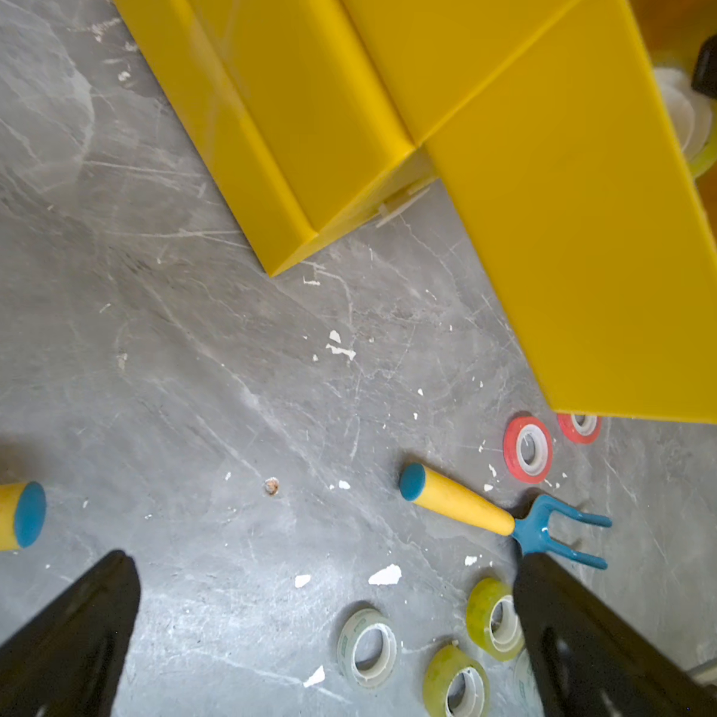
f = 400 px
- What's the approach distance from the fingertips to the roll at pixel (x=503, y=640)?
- The roll at pixel (x=503, y=640): 11.2 cm.
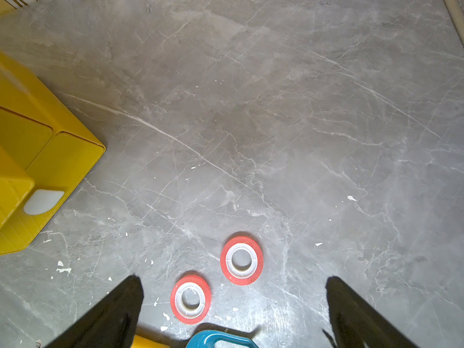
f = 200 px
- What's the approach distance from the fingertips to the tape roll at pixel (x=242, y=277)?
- The tape roll at pixel (x=242, y=277): 10.2 cm.
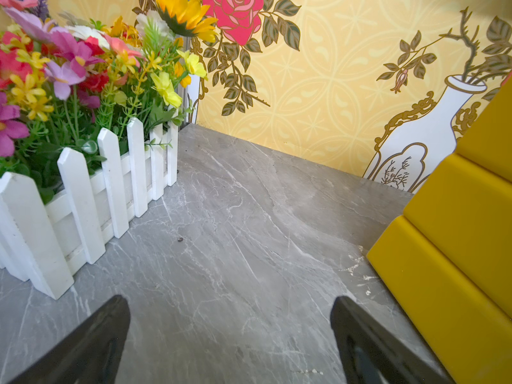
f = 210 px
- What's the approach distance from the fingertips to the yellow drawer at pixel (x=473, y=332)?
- The yellow drawer at pixel (x=473, y=332): 4.7 cm.
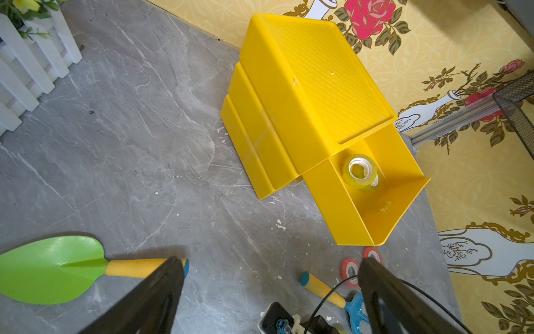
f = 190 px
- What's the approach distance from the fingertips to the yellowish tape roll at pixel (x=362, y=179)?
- The yellowish tape roll at pixel (x=362, y=179): 18.1 cm.
